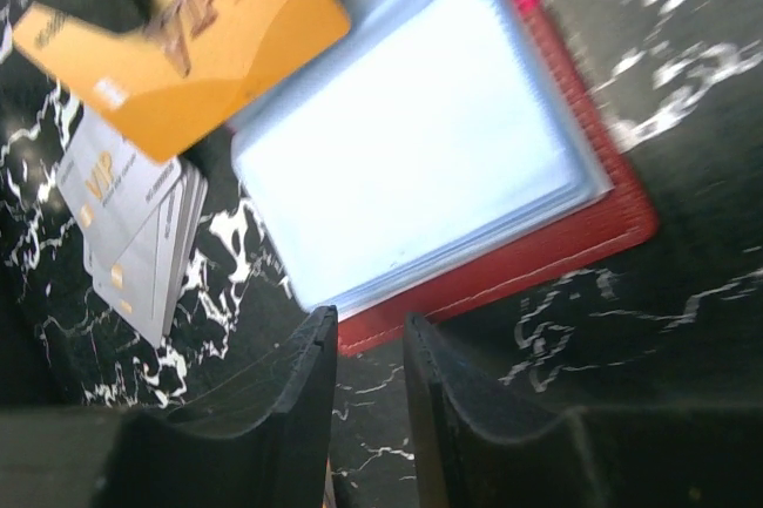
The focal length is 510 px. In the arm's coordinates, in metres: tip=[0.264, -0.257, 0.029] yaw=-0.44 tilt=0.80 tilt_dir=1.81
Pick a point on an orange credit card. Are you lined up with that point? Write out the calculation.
Orange credit card: at (168, 76)
Where the gripper would land if lowered vertically: (381, 312)
Gap right in the picture ≈ -0.057 m
Gap up in the picture ≈ 0.069 m
Picture right, in the arm's axes = (cos(yaw), sin(yaw)) = (cos(-0.44), sin(-0.44)) = (0.905, -0.426)
Picture up, in the arm's axes = (-sin(yaw), cos(yaw)) = (0.426, 0.905)
Move = gap right × picture right + gap up × picture up = -0.057 × (0.905, -0.426) + 0.069 × (0.426, 0.905) = (-0.022, 0.087) m
Goal = tip + move = (0.264, -0.257) + (-0.022, 0.087) = (0.242, -0.170) m
Length of the move = √((-0.022)² + 0.087²) = 0.090 m
Lined up (within 0.02 m)? 0.090 ≥ 0.02, so no
